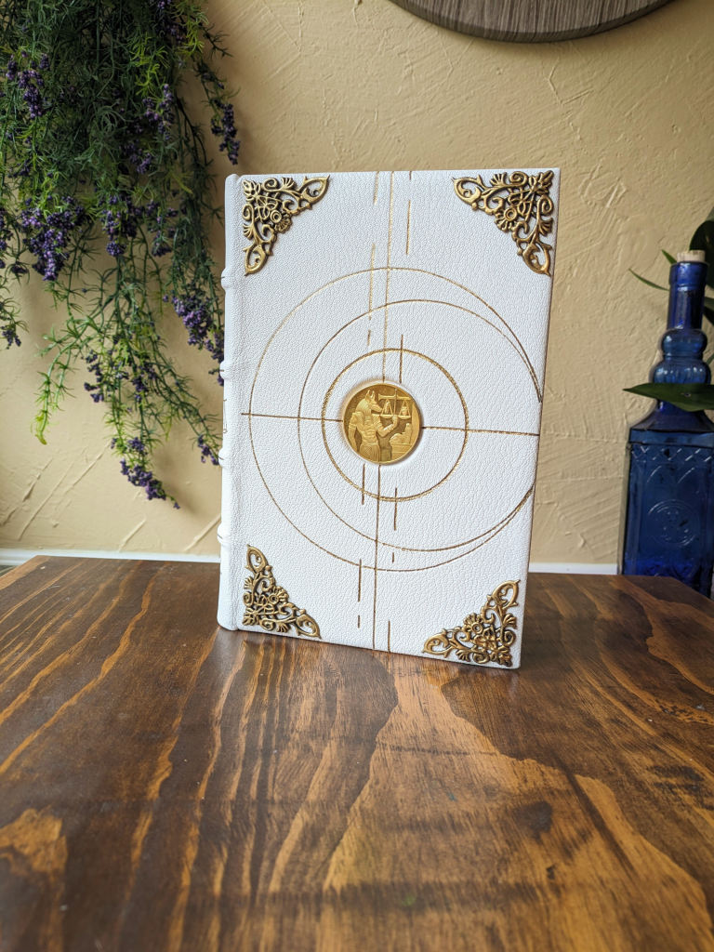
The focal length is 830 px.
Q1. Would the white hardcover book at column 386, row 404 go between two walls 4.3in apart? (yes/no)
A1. No.

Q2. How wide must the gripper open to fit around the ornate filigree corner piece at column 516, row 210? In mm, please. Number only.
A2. 48

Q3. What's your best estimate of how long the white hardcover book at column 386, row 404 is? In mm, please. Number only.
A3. 233

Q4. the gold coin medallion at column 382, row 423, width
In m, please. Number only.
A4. 0.040

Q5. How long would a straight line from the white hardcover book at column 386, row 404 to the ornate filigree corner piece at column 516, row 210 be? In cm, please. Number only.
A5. 10.8

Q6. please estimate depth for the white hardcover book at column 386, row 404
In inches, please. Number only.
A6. 16.0

